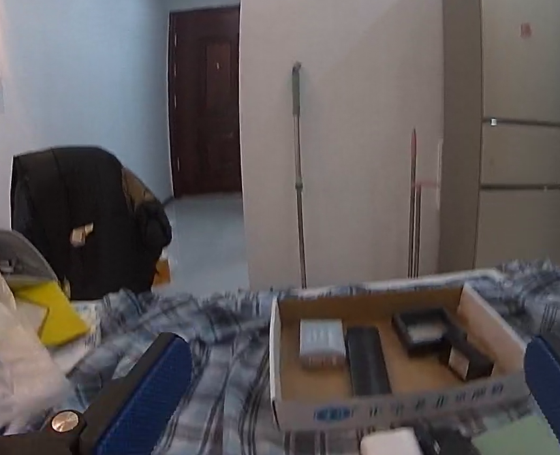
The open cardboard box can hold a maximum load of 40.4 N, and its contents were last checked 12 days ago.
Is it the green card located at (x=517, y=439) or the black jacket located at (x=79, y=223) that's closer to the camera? The green card
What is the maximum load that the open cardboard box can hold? The open cardboard box can hold a maximum load of 40.4 N.
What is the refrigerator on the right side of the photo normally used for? It is normally used for keeping food and drinks cold.
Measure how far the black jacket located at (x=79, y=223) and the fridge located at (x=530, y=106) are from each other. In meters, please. Approximately 1.732 metres
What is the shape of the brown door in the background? The brown door is rectangular.
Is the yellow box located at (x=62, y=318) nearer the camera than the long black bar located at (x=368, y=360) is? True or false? False
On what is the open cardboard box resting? The open cardboard box is resting on a checked cloth.
